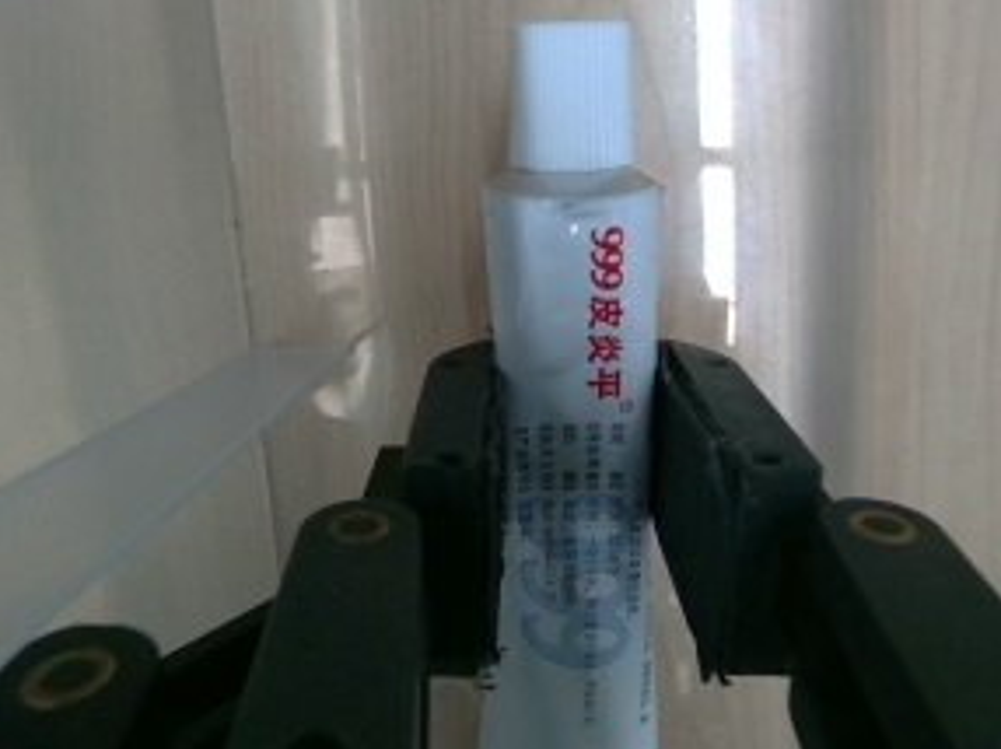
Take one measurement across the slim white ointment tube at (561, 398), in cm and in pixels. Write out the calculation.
Actual size ≈ 1.7 cm
Opposite edges: (501, 398), (648, 399)
Apparent size = √((648 - 501)² + (399 - 398)²) = 147 px
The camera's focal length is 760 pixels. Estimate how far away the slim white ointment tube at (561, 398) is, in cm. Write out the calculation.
Distance from the camera = focal length · actual size / apparent size = 760 · 1.7 / 147 = 8.8 cm
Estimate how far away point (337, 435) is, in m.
0.13
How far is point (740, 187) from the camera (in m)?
0.12
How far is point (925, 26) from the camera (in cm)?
11.0
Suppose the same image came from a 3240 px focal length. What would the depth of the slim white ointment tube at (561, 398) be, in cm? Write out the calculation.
Distance from the camera = focal length · actual size / apparent size = 3240 · 1.7 / 147 = 37.5 cm
